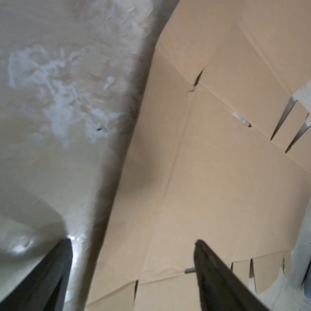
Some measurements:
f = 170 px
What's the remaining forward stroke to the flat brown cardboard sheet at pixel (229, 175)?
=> Roughly 8.6 cm.
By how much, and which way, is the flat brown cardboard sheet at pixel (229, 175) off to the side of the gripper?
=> Right 10.2 cm.
